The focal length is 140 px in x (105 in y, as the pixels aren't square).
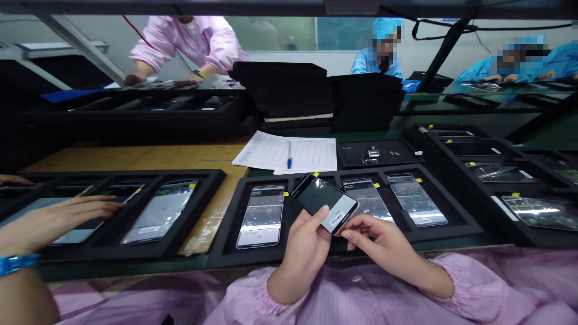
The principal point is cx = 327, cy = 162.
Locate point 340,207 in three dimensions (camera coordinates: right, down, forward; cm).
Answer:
(2.1, 9.4, 22.5)

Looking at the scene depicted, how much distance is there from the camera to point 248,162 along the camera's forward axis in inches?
16.51

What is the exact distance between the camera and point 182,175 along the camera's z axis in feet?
1.157

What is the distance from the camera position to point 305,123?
53.8 centimetres

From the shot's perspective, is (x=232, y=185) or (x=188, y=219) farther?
(x=232, y=185)

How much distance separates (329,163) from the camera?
0.441 m

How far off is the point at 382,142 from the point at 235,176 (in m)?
0.485

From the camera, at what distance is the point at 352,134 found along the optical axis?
60.3 centimetres

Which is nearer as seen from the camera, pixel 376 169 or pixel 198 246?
pixel 198 246

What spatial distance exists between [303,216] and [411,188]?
27.7cm

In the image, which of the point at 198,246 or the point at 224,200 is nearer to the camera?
the point at 198,246

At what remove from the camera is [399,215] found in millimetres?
297

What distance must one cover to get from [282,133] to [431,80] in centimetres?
103.8

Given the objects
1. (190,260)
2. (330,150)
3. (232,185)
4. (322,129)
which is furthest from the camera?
(322,129)

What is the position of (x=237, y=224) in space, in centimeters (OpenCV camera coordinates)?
(-17.8, 16.2, 28.6)

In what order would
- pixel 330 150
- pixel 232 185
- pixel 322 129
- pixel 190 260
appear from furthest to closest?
pixel 322 129
pixel 330 150
pixel 232 185
pixel 190 260

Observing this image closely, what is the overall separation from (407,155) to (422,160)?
4.5 centimetres

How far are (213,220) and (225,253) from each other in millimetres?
94

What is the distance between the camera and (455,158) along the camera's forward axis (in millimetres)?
384

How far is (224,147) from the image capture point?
0.486 m

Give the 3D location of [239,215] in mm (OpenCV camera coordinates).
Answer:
(-180, 146, 297)

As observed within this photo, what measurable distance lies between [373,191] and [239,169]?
0.372m

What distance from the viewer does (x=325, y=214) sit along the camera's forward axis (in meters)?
0.223
